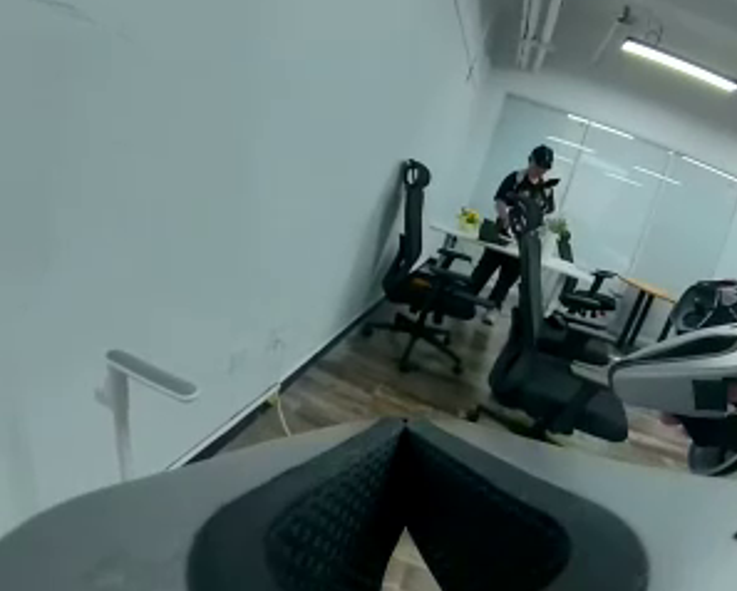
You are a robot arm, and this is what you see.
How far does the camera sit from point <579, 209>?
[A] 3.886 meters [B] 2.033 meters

[A] 3.886 meters

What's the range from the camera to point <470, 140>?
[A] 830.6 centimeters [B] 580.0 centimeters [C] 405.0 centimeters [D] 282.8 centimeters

[C] 405.0 centimeters

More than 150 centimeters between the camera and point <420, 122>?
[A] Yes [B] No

[A] Yes

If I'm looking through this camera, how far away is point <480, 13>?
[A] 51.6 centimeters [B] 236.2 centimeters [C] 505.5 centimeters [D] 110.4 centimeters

[B] 236.2 centimeters

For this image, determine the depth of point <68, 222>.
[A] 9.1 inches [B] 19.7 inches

[B] 19.7 inches

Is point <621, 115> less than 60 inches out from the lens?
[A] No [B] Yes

[A] No

